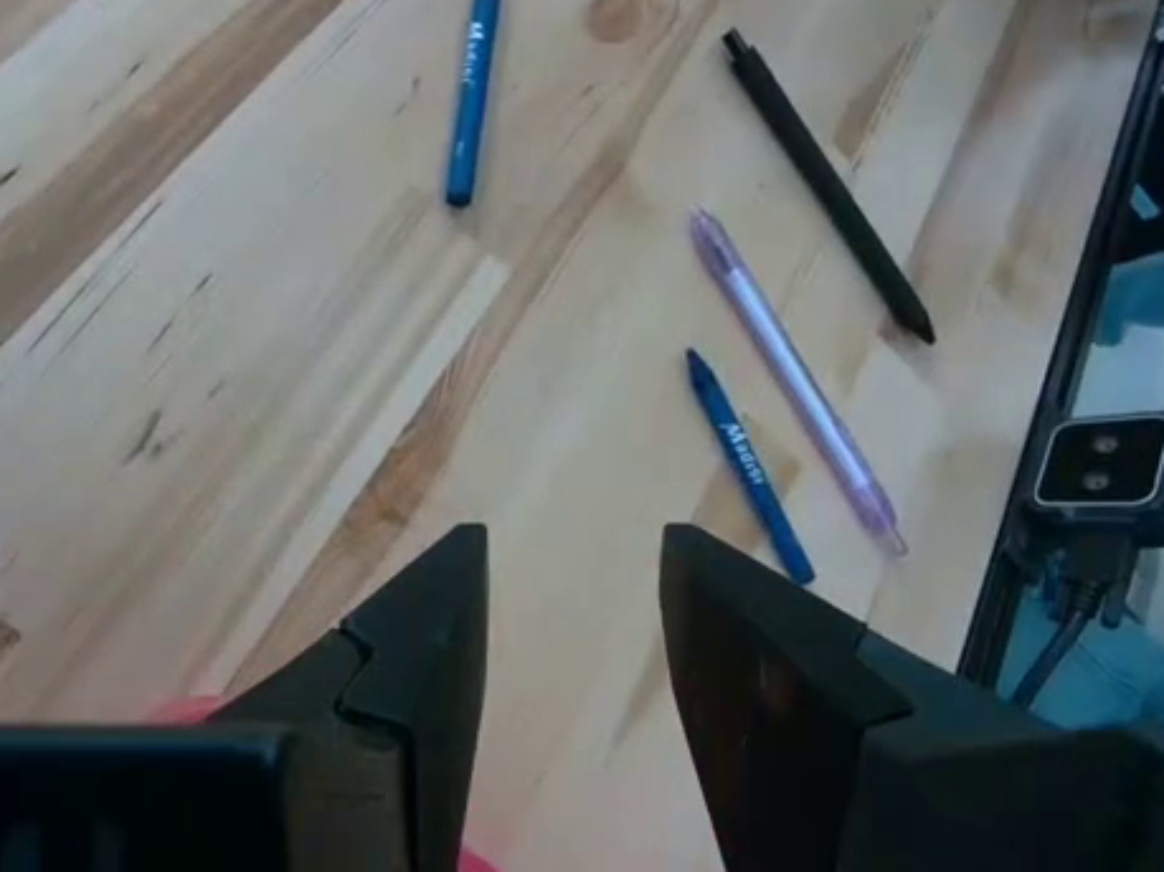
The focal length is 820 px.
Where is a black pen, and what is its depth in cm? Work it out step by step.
Location: (751, 72)
Edge pixels: (726, 33), (929, 342)
Apparent size = √((929 − 726)² + (342 − 33)²) = 370 px
Physical size ≈ 14.5 cm
Distance = focal length × physical size ÷ apparent size = 820 × 14.5 ÷ 370 = 32.1 cm
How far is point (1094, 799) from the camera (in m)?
0.04
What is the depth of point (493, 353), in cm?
24.4
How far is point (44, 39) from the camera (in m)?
0.20
